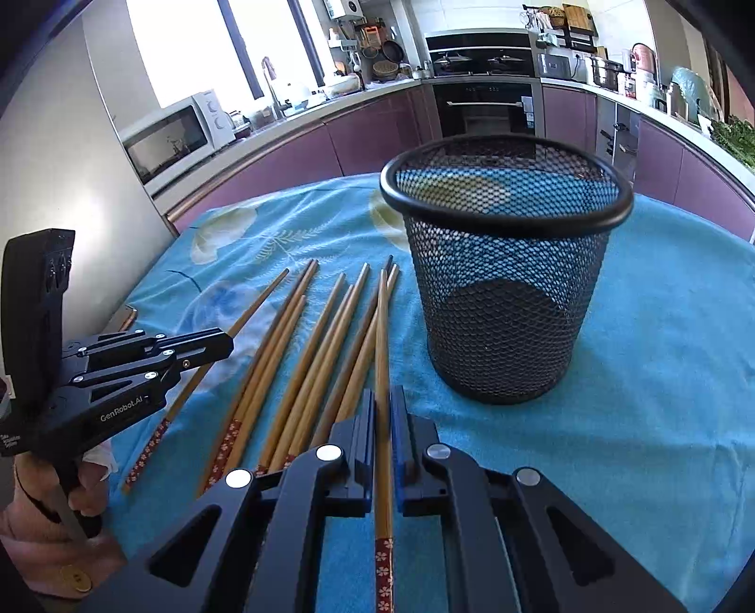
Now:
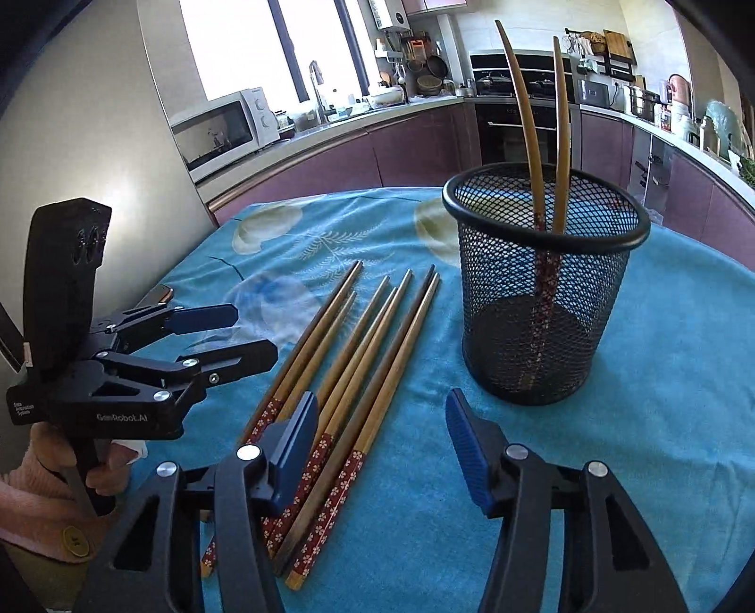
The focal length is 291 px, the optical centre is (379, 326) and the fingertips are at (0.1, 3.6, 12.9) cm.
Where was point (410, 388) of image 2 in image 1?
[374, 396]
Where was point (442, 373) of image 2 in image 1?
[408, 377]
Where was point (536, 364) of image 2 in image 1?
[509, 359]
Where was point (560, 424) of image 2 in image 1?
[544, 421]
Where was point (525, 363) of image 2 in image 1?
[497, 359]
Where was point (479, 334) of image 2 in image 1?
[441, 331]
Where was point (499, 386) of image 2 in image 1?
[471, 387]
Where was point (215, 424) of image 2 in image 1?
[184, 450]
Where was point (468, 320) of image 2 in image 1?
[429, 315]
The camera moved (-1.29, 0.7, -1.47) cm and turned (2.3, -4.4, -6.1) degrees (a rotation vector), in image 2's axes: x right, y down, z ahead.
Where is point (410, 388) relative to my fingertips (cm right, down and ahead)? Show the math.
In image 1: (374, 396)
Lens distortion: small
With the camera's turn undone = (374, 396) rotated by (-2.3, 4.4, 6.1) degrees = (388, 409)
Parallax in x = 388 - 410 = -22 px
Pixels from centre = 388 - 379 = 9 px
Depth = (focal length * move right - pixels from centre * move ahead) / parallax = (291 * (-1.29) - 9 * (-1.47)) / (-22) = (-375.39 - (-13.23)) / (-22) = -362.16 / (-22) = 16.5 cm
Right of the camera = (x - centre x) * depth / focal length = (410 - 379) * 16.5 / 291 = 1.8 cm
Down from the camera = (y - centre y) * depth / focal length = (388 - 326) * 16.5 / 291 = 3.5 cm
From the fingertips = (right, down, depth) - fingertips = (1.8, 3.5, 16.5) - (0.1, 3.6, 12.9) = (1.7, -0.1, 3.6) cm
If I closed now, would that point be between the fingertips? no
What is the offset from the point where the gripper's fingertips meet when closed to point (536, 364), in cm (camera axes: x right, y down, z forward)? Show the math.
In image 1: (509, 359)
Lens distortion: noticeable, but triangulation still works here
With the camera's turn undone = (509, 359) rotated by (-2.3, 4.4, 6.1) degrees = (533, 388)
Parallax in y = 388 - 364 = 24 px
Pixels from centre = 388 - 326 = 62 px
Depth = (focal length * move down - pixels from centre * move ahead) / parallax = (291 * 0.7 - 62 * (-1.47)) / 24 = (203.7 - (-91.14)) / 24 = 294.84 / 24 = 12.3 cm
Right of the camera: about 7.5 cm
Down from the camera: about 1.8 cm
From the fingertips = (right, down, depth) - fingertips = (7.5, 1.8, 12.3) - (0.1, 3.6, 12.9) = (7.4, -1.8, -0.6) cm
If I closed now, would that point be between the fingertips? no
